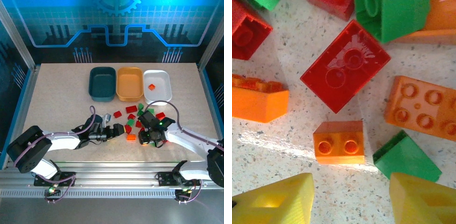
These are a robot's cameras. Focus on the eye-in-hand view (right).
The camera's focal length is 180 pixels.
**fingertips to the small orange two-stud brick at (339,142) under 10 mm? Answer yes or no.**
No

